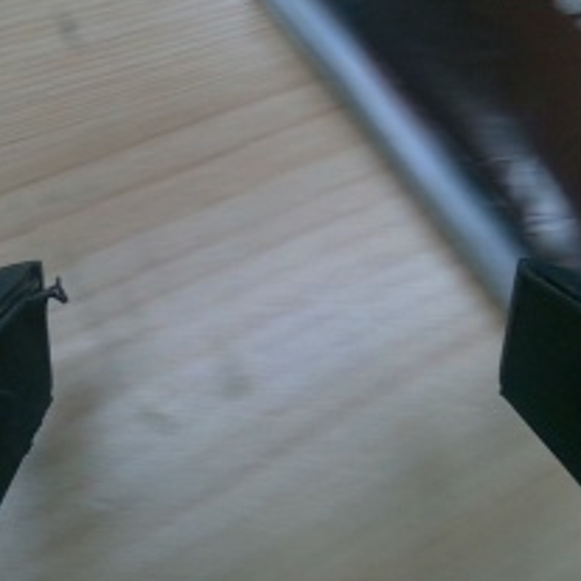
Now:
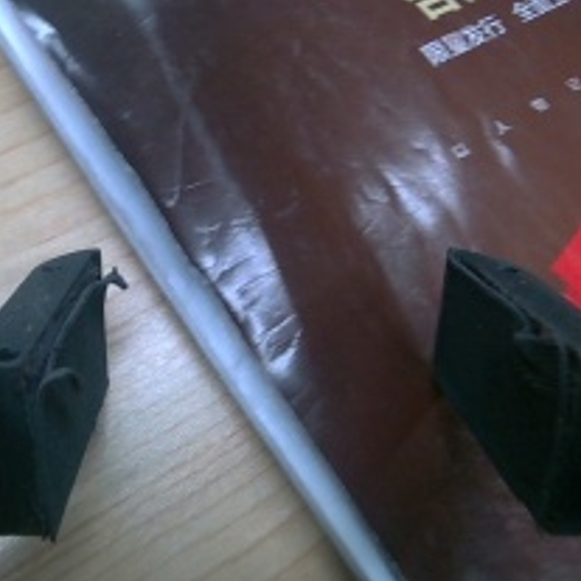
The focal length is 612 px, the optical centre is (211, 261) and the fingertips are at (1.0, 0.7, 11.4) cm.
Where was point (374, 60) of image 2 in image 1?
out of view
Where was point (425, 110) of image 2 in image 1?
out of view
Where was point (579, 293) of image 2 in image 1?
out of view
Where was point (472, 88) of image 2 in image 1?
out of view
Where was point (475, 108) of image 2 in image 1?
out of view
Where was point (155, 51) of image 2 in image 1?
[478, 100]
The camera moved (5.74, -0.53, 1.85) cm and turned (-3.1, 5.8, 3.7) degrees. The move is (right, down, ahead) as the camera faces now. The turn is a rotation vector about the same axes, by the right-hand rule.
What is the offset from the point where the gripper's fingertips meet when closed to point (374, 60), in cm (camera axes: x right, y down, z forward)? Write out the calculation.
In image 1: out of view, so can't triangulate
Depth by eye ~ 13.1 cm
Right of the camera = (x - centre x) * depth / focal length = (374 - 211) * 13.1 / 612 = 3.5 cm
Down from the camera = (y - centre y) * depth / focal length = (60 - 261) * 13.1 / 612 = -4.3 cm
From the fingertips = (right, down, depth) - fingertips = (3.5, -4.3, 13.1) - (1.0, 0.7, 11.4) = (2.5, -5.0, 1.7) cm
Between the fingers? no
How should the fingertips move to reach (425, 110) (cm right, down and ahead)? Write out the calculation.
In image 1: out of view, so can't triangulate
Depth by eye ~ 12.5 cm
Right of the camera = (x - centre x) * depth / focal length = (425 - 211) * 12.5 / 612 = 4.4 cm
Down from the camera = (y - centre y) * depth / focal length = (110 - 261) * 12.5 / 612 = -3.1 cm
From the fingertips = (right, down, depth) - fingertips = (4.4, -3.1, 12.5) - (1.0, 0.7, 11.4) = (3.4, -3.8, 1.1) cm
Between the fingers? no
